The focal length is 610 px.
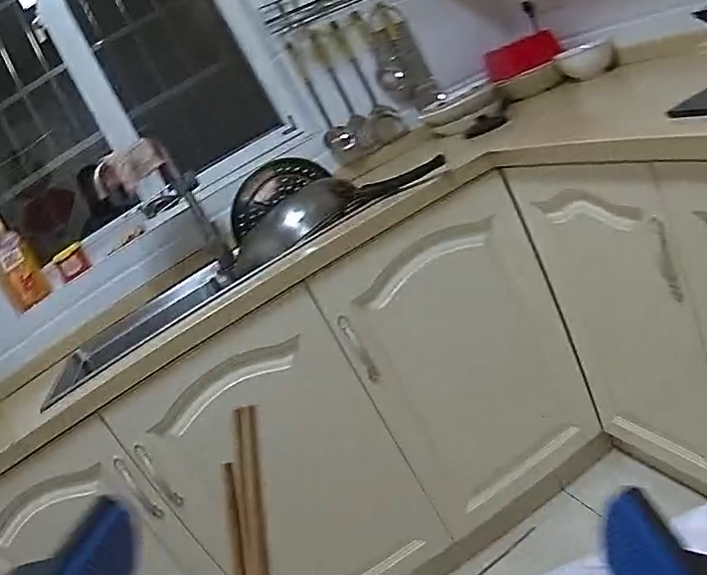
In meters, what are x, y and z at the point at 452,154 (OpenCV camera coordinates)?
(0.205, -0.278, 1.250)

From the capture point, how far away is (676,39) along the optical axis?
1191 mm

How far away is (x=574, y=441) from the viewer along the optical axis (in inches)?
51.53

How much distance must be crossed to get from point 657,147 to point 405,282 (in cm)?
53.0

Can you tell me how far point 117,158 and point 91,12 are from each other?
1.844 feet

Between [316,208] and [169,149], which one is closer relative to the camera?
[316,208]

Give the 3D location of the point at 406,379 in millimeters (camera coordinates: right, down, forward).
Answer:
(99, 173, 1150)

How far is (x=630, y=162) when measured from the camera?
31.47 inches

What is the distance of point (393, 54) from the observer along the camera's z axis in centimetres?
162.5

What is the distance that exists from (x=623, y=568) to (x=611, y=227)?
913mm

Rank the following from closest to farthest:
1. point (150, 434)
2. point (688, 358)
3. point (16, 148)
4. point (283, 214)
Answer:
point (688, 358), point (150, 434), point (283, 214), point (16, 148)

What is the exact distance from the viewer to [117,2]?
149.0cm

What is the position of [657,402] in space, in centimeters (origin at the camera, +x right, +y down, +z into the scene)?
(58.3, 21.4, 106.0)

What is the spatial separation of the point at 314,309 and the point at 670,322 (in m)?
0.607

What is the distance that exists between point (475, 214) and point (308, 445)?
1.748 feet

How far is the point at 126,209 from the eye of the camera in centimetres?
158.4

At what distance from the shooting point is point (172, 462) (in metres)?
1.030

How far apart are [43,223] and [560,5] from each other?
59.83 inches

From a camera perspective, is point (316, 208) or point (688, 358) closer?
point (688, 358)

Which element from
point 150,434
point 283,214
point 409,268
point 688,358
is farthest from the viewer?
point 283,214

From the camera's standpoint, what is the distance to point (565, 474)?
1.321 m

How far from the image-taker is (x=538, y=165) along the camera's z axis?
1.021 metres

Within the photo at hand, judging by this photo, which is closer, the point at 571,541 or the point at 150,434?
the point at 150,434
